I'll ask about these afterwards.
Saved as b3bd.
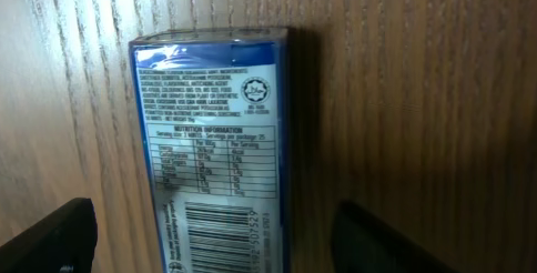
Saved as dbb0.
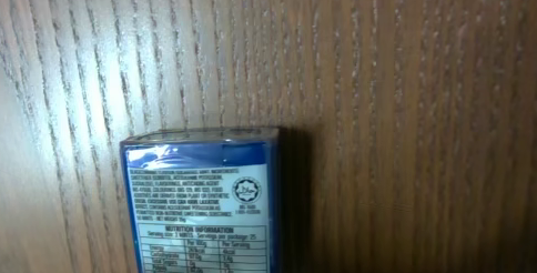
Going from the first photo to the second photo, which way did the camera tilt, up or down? up
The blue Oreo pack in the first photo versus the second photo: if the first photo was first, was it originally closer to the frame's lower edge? no
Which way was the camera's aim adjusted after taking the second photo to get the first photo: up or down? down
